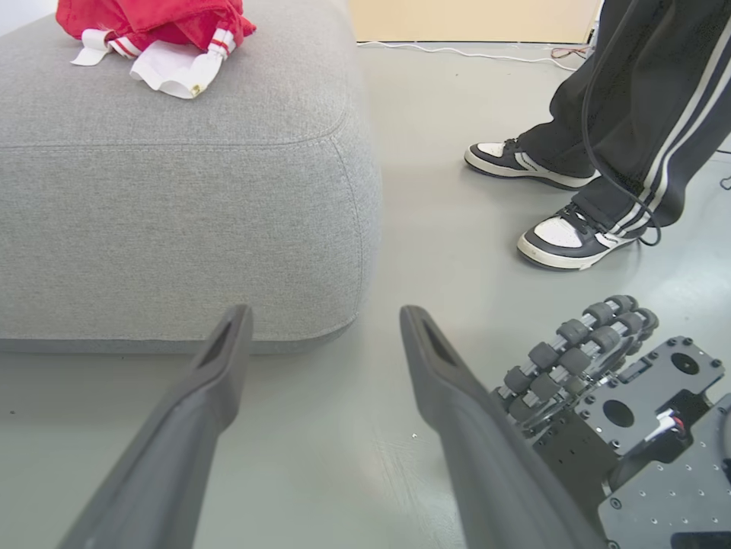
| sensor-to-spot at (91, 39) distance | 299 millimetres |
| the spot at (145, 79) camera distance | 272 millimetres |
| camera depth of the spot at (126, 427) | 413 millimetres |
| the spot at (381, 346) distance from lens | 527 millimetres |
